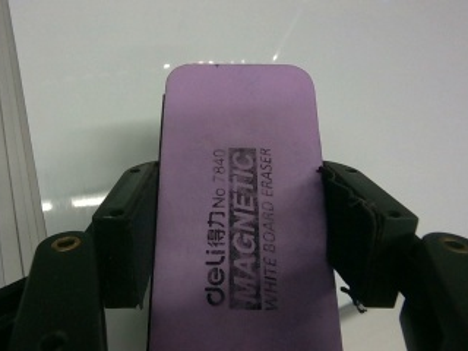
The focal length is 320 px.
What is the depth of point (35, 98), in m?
0.164
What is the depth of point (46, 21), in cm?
18.7
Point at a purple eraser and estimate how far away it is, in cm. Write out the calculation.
Pixel: (244, 296)
Edge pixels: (158, 207), (323, 207)
Apparent span = 323 - 158 = 165 px
Physical span ~ 4.4 cm
Distance = focal length * physical span / apparent span = 320 * 4.4 / 165 = 8.5 cm
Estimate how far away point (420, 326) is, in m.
0.059
